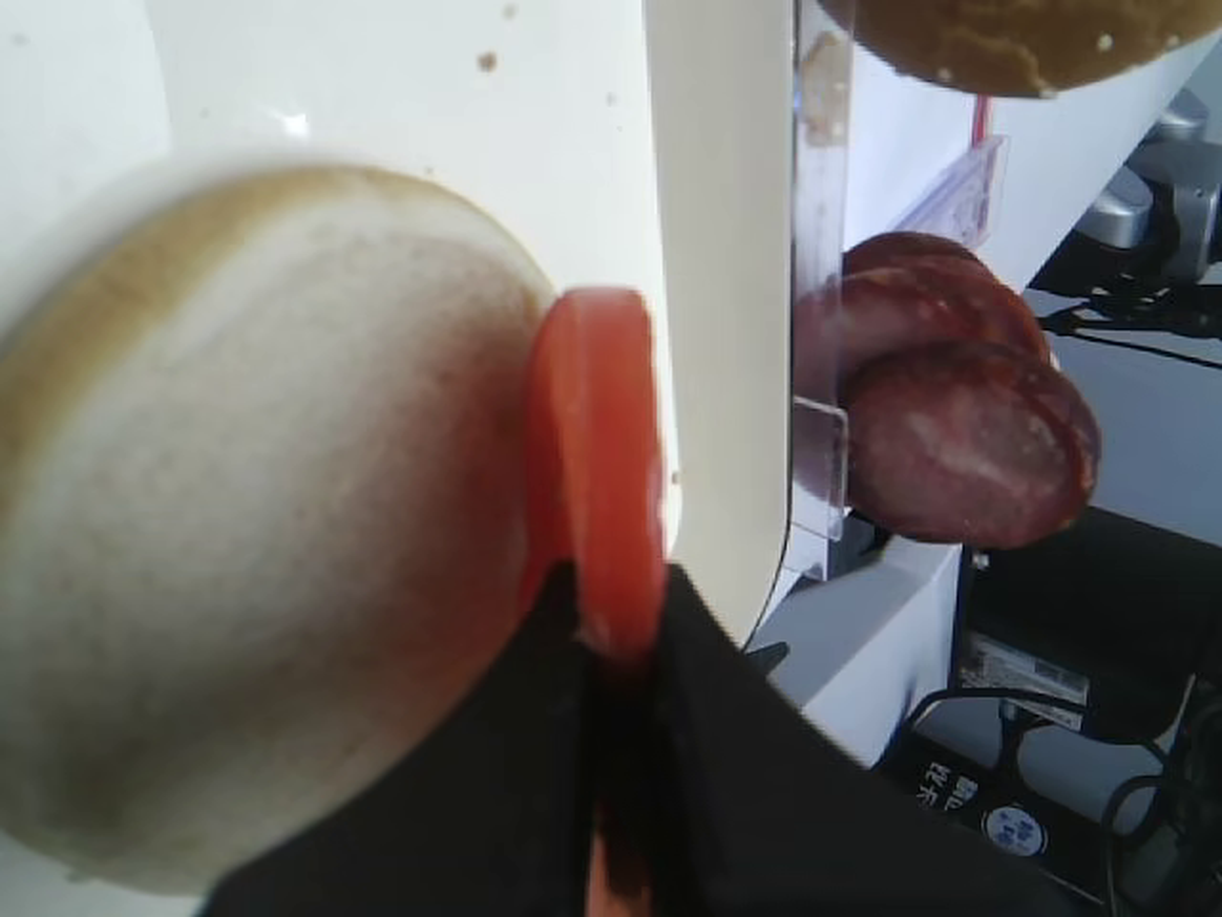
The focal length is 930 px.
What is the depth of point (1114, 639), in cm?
37.4
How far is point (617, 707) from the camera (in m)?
0.098
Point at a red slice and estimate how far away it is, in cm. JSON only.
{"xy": [592, 402], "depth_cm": 9.5}
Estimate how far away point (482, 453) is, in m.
0.134
